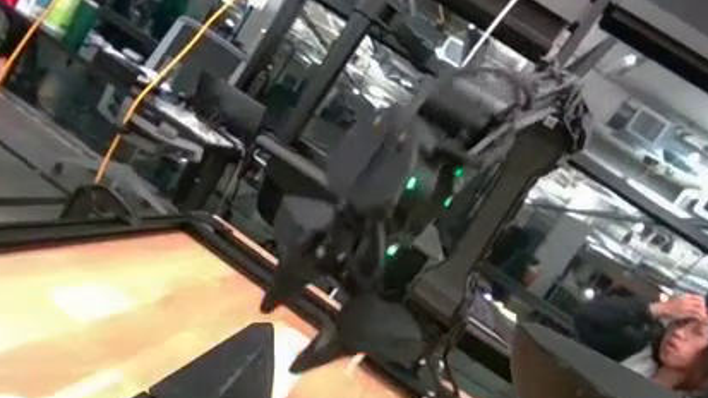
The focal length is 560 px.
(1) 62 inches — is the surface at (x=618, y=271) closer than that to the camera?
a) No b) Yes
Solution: a)
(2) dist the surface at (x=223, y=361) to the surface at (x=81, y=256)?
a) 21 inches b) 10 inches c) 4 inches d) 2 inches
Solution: a)
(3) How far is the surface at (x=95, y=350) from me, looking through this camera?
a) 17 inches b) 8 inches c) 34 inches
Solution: a)
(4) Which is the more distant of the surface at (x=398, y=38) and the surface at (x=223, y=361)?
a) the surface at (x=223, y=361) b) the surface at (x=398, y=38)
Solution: b)
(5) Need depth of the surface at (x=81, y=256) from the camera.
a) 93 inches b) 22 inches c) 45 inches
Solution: b)
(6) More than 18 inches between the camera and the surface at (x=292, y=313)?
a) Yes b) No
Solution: a)
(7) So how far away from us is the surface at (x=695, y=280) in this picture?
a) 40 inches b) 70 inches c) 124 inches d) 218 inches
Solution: c)
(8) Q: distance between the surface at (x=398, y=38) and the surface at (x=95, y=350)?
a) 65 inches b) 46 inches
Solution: b)
